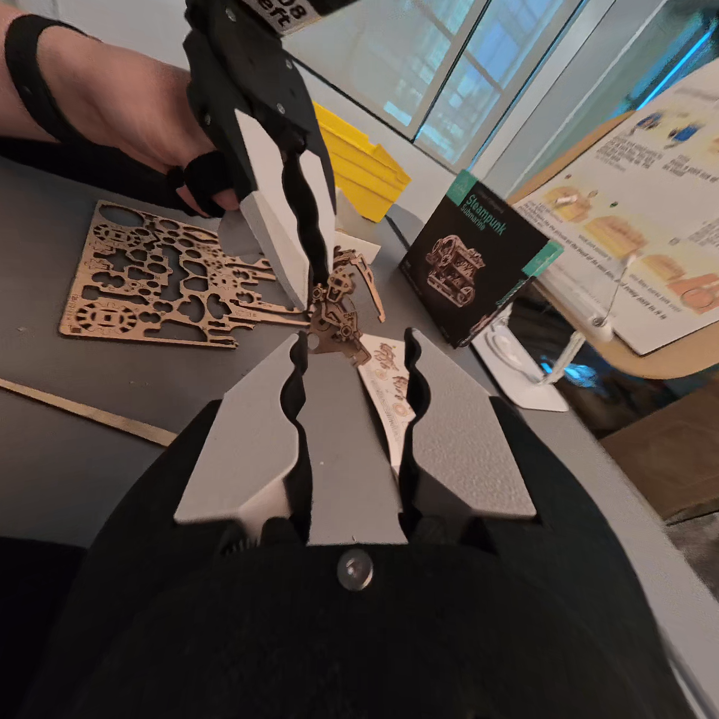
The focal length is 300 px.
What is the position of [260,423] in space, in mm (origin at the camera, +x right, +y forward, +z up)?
(-28, 84, -18)

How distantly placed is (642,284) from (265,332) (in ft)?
1.301

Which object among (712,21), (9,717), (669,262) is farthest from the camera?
(712,21)

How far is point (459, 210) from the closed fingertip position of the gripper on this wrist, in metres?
0.368

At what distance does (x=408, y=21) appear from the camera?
7.241ft

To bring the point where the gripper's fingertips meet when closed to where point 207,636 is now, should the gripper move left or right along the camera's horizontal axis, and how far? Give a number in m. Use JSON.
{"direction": "left", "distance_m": 0.020}

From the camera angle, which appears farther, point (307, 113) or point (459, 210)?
point (459, 210)

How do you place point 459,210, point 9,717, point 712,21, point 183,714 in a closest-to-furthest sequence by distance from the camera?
point 183,714 → point 9,717 → point 459,210 → point 712,21

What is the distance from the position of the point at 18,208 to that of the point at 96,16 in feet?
9.094

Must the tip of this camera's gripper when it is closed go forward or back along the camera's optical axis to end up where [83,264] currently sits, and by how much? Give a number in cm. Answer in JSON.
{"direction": "forward", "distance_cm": 5.9}

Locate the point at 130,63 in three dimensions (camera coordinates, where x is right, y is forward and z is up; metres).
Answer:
(-0.128, 0.169, 0.165)

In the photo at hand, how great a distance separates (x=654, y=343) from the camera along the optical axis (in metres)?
0.299

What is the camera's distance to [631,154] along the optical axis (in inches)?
14.98

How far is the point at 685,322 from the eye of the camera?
293 millimetres

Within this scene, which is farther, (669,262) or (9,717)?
(669,262)

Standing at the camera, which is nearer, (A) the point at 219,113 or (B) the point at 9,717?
(B) the point at 9,717

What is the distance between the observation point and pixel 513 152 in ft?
9.584

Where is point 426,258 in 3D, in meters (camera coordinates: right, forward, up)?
(0.106, 0.475, 0.159)

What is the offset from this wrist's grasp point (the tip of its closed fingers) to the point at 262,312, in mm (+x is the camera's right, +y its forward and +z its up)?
(-86, 120, 29)

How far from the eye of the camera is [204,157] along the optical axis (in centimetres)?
16.3

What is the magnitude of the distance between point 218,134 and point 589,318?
37.3cm

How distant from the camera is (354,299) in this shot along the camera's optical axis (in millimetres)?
382

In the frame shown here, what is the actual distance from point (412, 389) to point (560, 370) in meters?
0.436

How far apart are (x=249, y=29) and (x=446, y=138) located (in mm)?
3454

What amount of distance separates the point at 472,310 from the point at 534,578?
1.255ft

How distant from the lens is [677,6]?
2238mm

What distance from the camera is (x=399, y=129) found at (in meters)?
2.708
